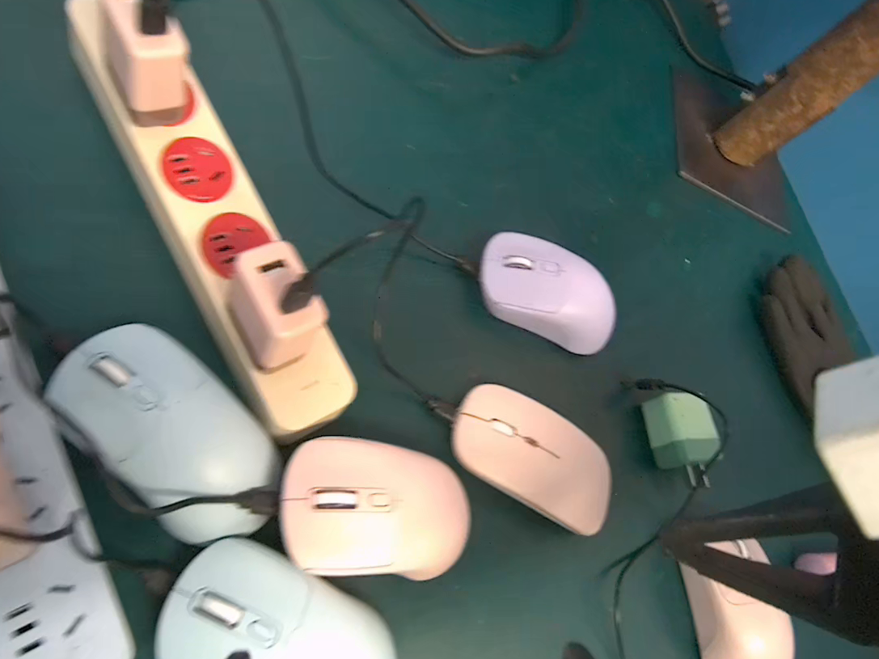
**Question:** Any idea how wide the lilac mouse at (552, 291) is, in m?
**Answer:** 0.055 meters

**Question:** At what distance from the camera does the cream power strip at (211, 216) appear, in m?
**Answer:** 0.273 meters

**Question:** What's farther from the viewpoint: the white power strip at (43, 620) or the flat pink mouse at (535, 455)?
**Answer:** the flat pink mouse

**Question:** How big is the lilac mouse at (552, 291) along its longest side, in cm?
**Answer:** 10.0 centimeters

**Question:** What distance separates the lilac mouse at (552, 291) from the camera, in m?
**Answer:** 0.345 meters

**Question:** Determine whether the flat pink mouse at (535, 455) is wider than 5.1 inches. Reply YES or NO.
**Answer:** NO

